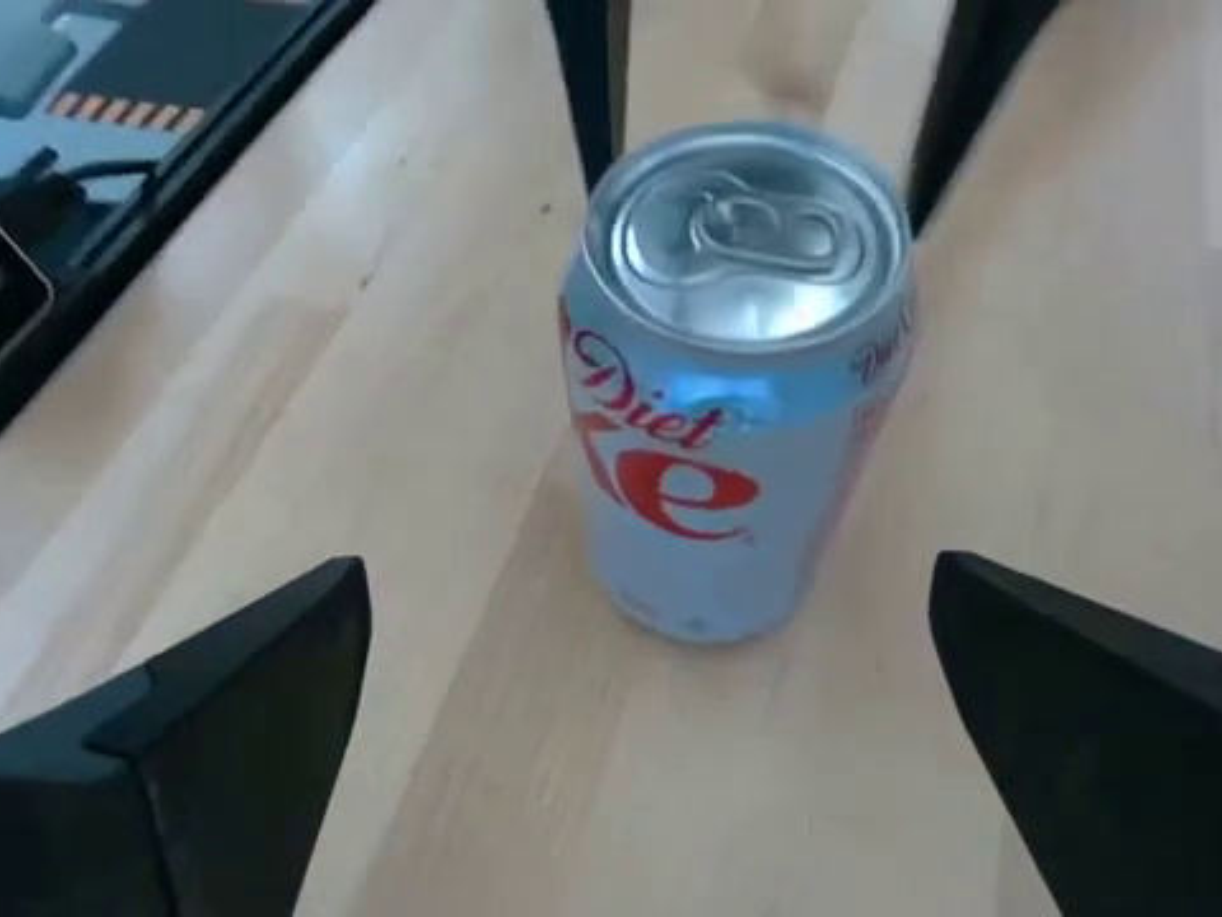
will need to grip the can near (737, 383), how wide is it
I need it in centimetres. 5.6
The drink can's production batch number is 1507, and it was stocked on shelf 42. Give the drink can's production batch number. Batch number 1507
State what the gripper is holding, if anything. The gripper doesn't appear to be holding anything; its dark fingers are open around a drink can standing on the surface.
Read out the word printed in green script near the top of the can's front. The script word there is "Diet", but it is printed in red, not green.
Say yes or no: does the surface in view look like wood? Yes, the surface looks like light-coloured wood.
